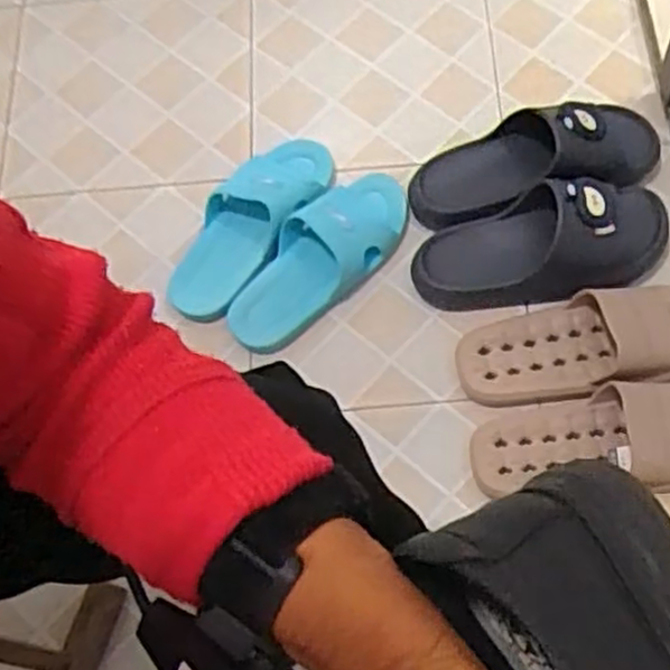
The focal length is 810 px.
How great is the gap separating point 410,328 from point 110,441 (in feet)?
1.973

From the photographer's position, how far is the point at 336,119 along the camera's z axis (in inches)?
40.83

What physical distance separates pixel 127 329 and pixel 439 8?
2.971 ft

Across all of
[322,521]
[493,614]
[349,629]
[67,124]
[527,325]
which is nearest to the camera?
[349,629]

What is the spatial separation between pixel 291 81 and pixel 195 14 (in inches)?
7.54

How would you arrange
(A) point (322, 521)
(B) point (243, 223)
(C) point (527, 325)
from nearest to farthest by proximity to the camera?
(A) point (322, 521)
(C) point (527, 325)
(B) point (243, 223)

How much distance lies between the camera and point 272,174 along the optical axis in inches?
38.18

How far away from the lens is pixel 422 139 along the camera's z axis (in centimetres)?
99.6

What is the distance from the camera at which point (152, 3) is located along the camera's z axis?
122.3cm

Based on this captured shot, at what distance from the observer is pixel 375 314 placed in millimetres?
901

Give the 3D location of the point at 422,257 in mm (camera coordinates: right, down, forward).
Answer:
(99, -85, 904)

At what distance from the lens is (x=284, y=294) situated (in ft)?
3.080

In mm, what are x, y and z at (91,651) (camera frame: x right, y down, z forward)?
(-227, 297, 762)

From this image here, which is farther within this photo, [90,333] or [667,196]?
[667,196]

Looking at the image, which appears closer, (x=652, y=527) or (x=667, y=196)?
(x=652, y=527)

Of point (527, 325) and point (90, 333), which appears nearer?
point (90, 333)

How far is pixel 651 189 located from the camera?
0.893m

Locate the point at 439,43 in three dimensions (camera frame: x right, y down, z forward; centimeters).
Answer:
(13.8, -37.4, 107.2)

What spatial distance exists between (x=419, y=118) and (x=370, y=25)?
174 mm

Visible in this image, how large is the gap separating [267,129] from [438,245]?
0.289 meters

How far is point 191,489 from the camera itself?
0.299 m

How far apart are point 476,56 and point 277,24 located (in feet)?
0.930

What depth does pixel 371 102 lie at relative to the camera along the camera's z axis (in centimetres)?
104.3
